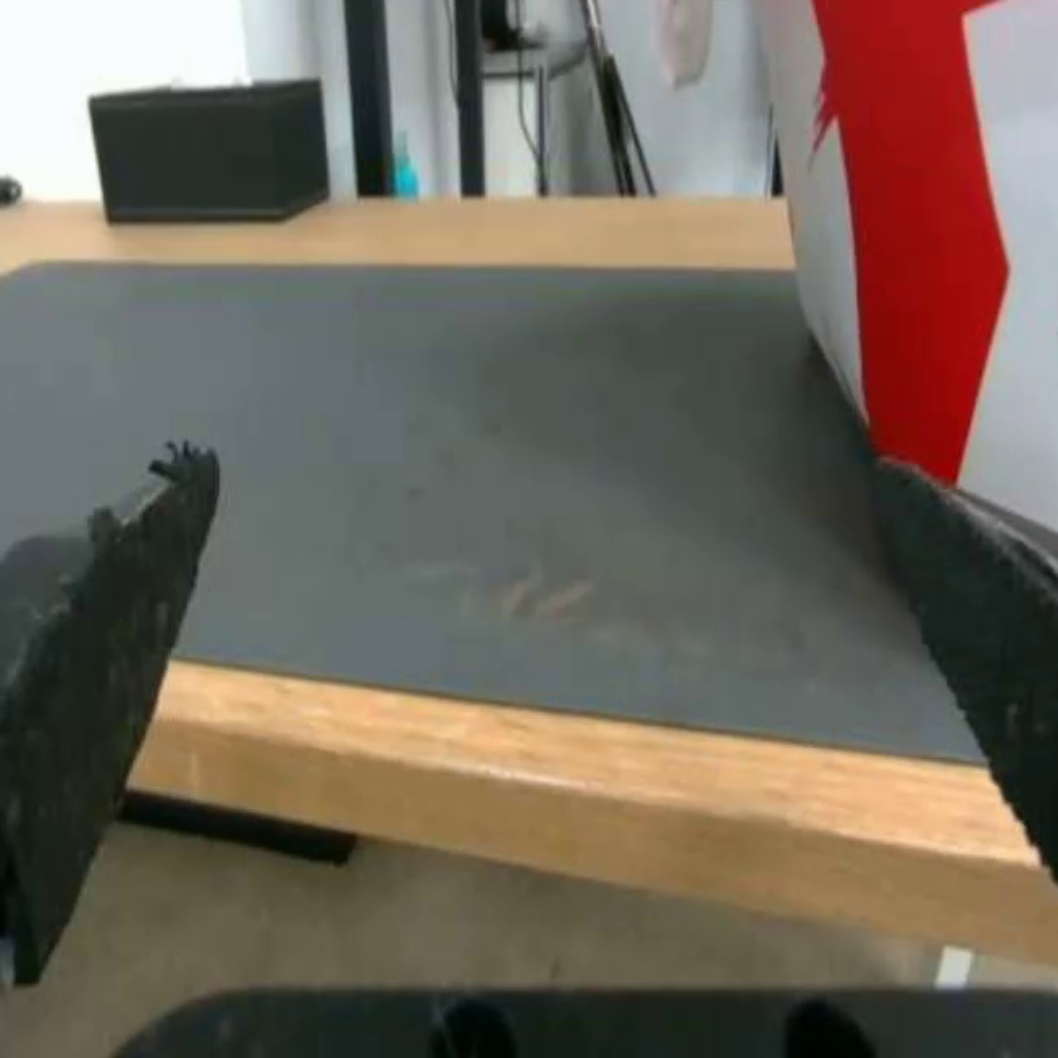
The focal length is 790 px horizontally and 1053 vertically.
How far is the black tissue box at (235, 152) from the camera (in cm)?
79.0
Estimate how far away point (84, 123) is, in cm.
92.5
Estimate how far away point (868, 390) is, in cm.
26.1
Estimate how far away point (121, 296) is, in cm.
57.6
